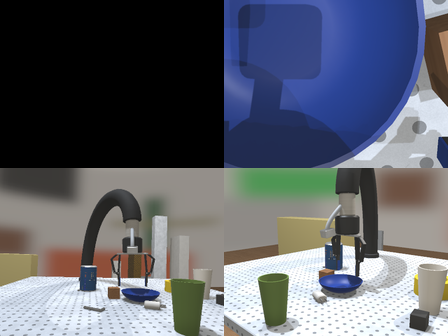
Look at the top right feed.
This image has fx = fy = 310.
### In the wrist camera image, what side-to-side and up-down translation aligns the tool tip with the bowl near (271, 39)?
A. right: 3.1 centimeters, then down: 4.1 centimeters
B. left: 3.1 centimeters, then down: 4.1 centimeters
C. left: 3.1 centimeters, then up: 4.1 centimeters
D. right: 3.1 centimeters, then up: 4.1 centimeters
C

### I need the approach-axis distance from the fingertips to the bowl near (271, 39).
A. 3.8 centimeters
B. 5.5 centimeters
A

